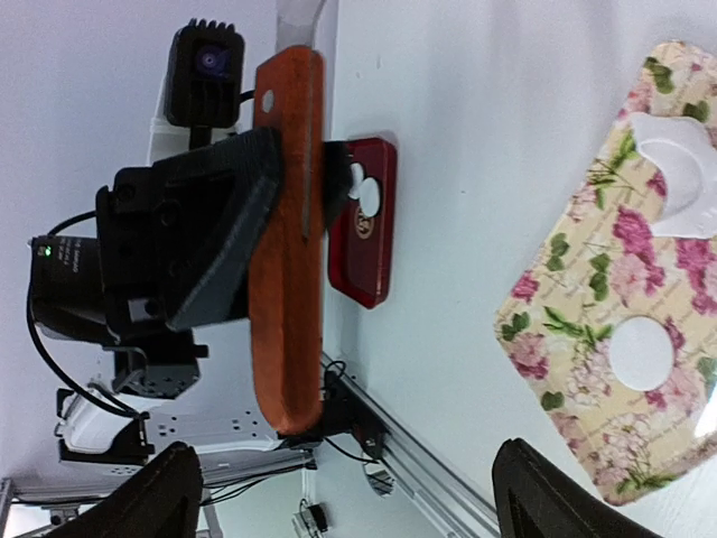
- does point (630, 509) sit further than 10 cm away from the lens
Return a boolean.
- True
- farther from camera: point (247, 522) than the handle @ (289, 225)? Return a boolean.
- True
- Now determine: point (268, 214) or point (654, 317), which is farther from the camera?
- Point (654, 317)
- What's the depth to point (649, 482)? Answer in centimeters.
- ~20.1 cm
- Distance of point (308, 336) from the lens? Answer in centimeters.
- ~10.8 cm
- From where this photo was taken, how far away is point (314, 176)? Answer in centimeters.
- ~9.9 cm
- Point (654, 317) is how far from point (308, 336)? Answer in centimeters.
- ~24.8 cm
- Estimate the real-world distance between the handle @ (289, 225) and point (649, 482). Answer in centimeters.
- ~31.5 cm
